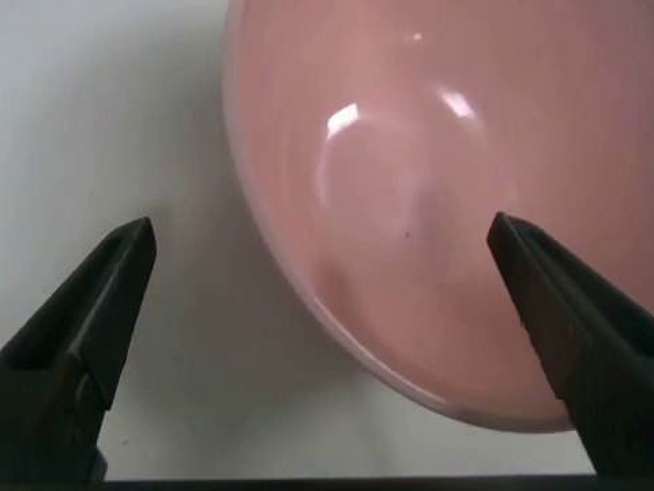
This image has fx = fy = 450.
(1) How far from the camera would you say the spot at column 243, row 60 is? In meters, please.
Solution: 0.094 m
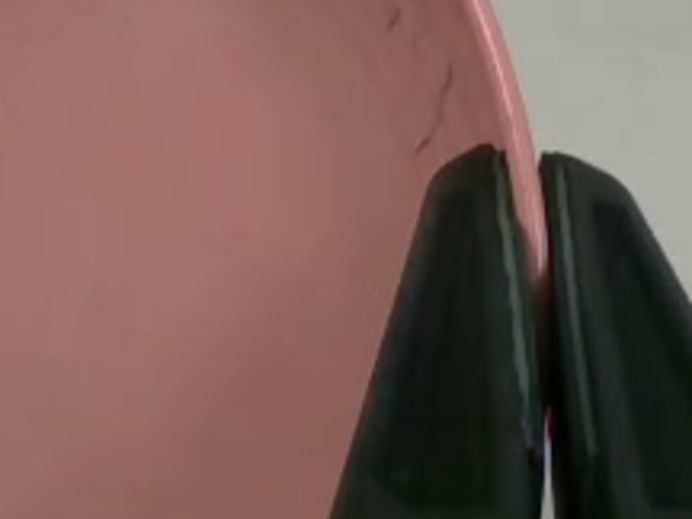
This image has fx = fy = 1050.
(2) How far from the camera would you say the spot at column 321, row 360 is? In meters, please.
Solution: 0.164 m
